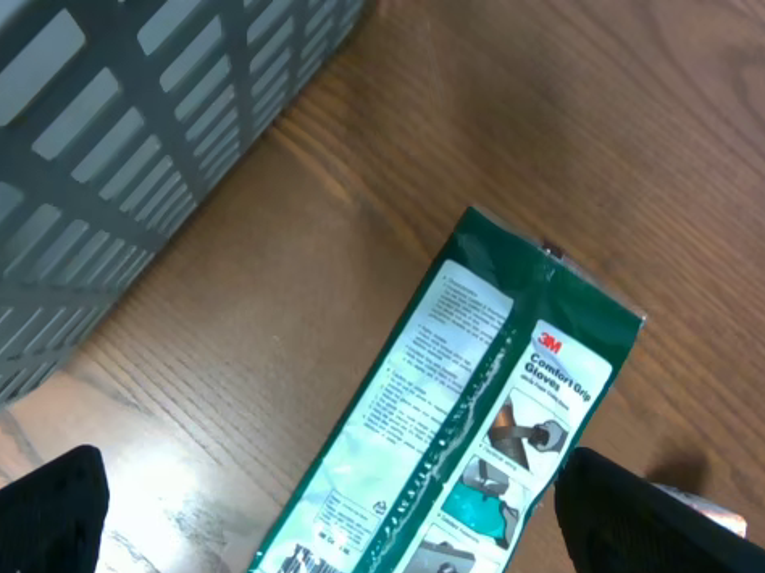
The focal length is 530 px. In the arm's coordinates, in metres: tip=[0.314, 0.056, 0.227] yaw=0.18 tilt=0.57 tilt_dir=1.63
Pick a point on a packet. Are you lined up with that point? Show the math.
Packet: pixel (494, 370)
Going straight down, the gripper lands at: (295, 386)
Offset right in the picture ~ 0.123 m
Offset up in the picture ~ 0.012 m
Picture right, in the arm's axes = (cos(yaw), sin(yaw)) = (cos(0.18), sin(0.18)) = (0.984, 0.179)
Picture up, in the arm's axes = (-sin(yaw), cos(yaw)) = (-0.179, 0.984)
Move = offset right * picture right + offset up * picture up = 0.123 * (0.984, 0.179) + 0.012 * (-0.179, 0.984) = (0.119, 0.034) m
Goal = tip + move = (0.314, 0.056) + (0.119, 0.034) = (0.433, 0.090) m
Length of the move = sqrt(0.119**2 + 0.034**2) = 0.124 m
Lined up (within 0.02 m)? 0.124 >= 0.02, so no
